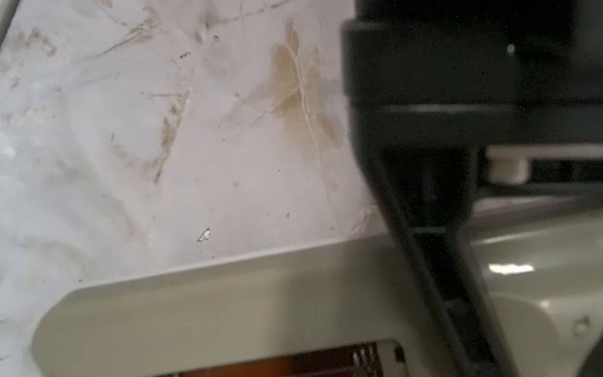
Prompt: Is the distance from the camera to the point at (x=433, y=352) greater than the distance to the point at (x=257, y=166)?
Response: No.

Prompt: What's the depth of the point at (x=146, y=318) in this frame in inches? A rough figure will do.
Response: 4 in.

Prompt: Tell me if the point at (x=223, y=298) is nearer to the camera than 6 in.
Response: Yes.

Prompt: Any idea how far the point at (x=159, y=244) is from the point at (x=146, y=318) in inches? A rough figure will do.
Response: 4 in.

Prompt: Who's farther from the camera here, the point at (x=125, y=85) or the point at (x=529, y=116)?
Response: The point at (x=125, y=85).

